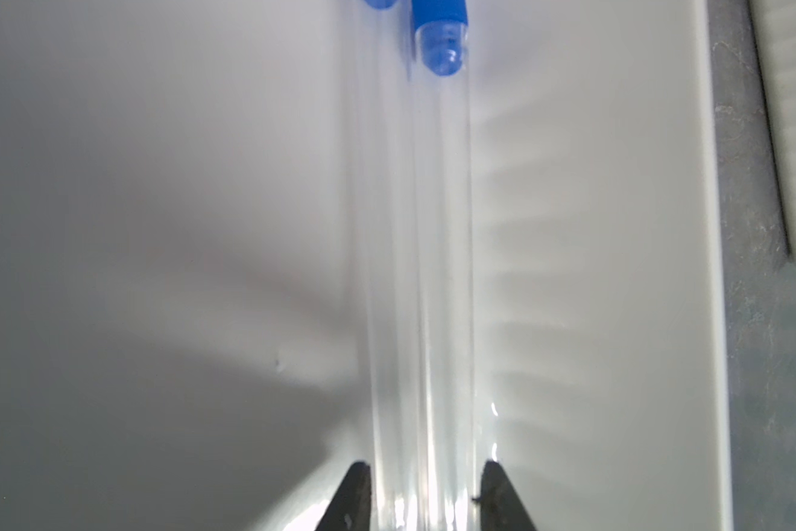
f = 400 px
**Compute the left/right, up/down and forward/back components of the move to the white plastic tray at (620, 218), in the hand frame. Answer in a sentence.**
Your fingertips get to the white plastic tray at (620, 218) if you move the hand 2.0 inches right, 2.0 inches up and 1.3 inches forward.

